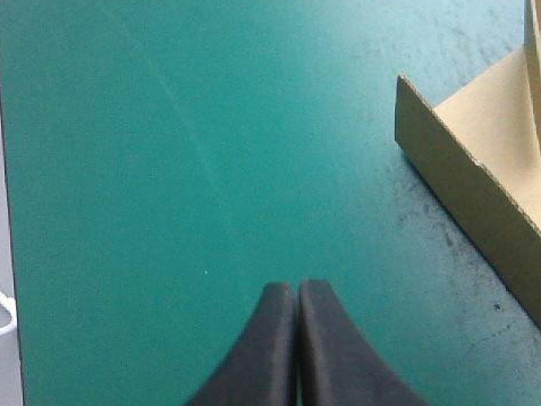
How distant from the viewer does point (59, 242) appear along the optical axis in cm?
49.1

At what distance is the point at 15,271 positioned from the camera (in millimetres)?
504

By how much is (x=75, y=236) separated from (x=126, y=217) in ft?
0.169

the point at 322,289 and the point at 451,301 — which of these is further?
the point at 451,301

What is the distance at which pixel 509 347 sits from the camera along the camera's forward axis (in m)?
0.340

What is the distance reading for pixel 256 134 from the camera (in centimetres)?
44.2

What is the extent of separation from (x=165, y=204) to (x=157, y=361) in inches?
4.73

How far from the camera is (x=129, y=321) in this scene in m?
0.446

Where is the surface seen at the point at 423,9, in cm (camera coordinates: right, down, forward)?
(11.5, -14.6, 41.4)

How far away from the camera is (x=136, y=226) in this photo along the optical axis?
18.28 inches

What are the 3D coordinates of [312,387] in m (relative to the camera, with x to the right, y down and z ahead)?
(0.007, 0.028, 0.088)

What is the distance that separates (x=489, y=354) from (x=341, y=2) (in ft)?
0.923

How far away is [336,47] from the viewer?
43.4cm

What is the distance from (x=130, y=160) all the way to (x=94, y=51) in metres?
0.125

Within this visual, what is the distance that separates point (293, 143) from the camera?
42.8 centimetres

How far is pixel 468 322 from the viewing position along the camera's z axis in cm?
35.2

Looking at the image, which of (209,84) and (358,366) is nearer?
(358,366)

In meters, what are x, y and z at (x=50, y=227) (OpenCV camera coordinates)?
(-0.191, 0.021, 0.498)

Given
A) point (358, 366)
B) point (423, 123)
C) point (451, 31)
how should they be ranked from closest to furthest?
point (358, 366), point (423, 123), point (451, 31)

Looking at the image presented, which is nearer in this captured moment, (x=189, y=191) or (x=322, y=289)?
(x=322, y=289)

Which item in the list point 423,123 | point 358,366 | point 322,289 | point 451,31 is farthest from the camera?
point 451,31

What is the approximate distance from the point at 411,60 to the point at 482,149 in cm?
8.7

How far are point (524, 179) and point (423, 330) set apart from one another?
117mm
